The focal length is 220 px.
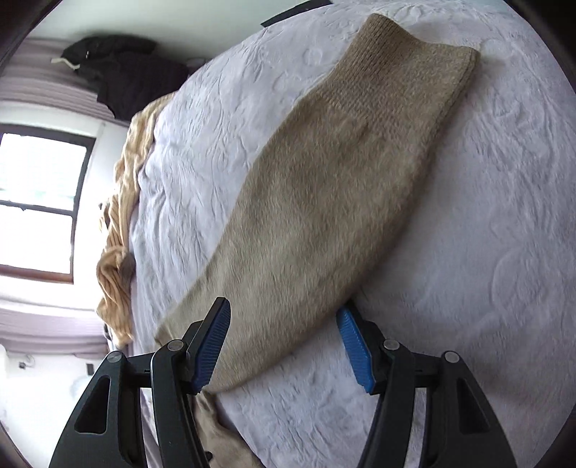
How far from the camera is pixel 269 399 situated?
0.501 feet

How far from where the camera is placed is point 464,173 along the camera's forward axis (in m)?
0.072

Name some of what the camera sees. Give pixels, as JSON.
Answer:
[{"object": "bedspread", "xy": [485, 252]}, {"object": "window", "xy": [36, 201]}, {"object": "dark garment", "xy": [126, 75]}]

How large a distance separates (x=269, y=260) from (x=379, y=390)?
0.104 meters

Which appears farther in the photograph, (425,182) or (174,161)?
(174,161)

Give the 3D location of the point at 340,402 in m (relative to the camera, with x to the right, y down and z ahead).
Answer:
(0.035, 0.097, 0.108)

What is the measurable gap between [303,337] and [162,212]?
1.114 ft

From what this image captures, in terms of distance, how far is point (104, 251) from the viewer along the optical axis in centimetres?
52.0

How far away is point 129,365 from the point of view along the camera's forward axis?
64 mm

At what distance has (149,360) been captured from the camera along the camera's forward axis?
0.069 meters

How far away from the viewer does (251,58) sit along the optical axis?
6.65 inches

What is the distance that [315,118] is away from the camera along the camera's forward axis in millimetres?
116

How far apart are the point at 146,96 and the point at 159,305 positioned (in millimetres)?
1462

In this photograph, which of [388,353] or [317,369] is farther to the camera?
[317,369]

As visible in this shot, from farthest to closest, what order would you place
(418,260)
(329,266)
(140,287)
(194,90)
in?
(140,287) → (194,90) → (329,266) → (418,260)

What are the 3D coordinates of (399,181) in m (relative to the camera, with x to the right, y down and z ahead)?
(0.054, -0.029, 0.089)

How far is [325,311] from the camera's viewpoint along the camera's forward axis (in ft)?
0.382

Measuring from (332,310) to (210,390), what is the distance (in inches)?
8.04
